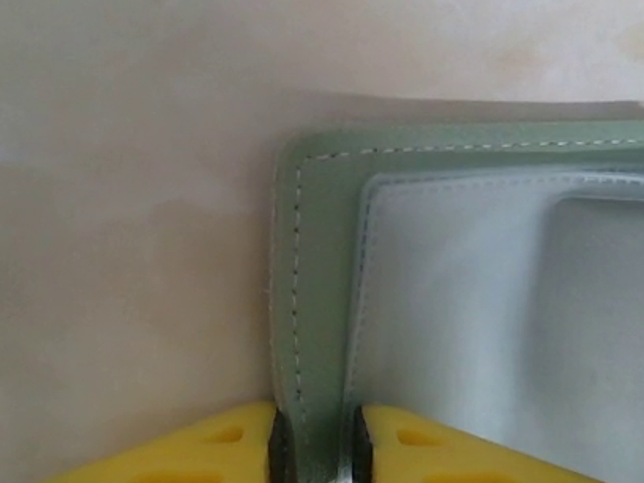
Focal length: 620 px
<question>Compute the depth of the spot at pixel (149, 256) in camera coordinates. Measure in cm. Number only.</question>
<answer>8.1</answer>
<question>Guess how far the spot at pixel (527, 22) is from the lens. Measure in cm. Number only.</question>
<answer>8.3</answer>
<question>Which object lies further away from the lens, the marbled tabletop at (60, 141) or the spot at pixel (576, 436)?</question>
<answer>spot at pixel (576, 436)</answer>
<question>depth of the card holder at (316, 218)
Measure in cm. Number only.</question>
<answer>8.3</answer>
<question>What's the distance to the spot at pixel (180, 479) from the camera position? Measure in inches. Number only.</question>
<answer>2.8</answer>
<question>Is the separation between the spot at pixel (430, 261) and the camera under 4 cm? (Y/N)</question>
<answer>N</answer>
